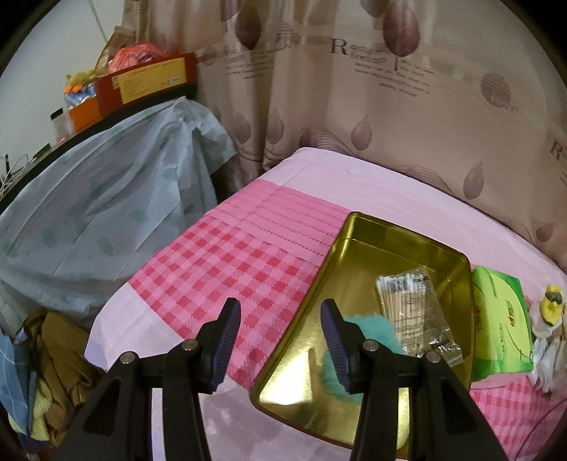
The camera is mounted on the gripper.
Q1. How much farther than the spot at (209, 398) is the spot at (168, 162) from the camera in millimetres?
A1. Roughly 436 mm.

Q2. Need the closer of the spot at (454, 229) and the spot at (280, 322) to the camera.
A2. The spot at (280, 322), by the look of it.

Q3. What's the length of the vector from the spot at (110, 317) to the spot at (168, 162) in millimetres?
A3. approx 540 mm

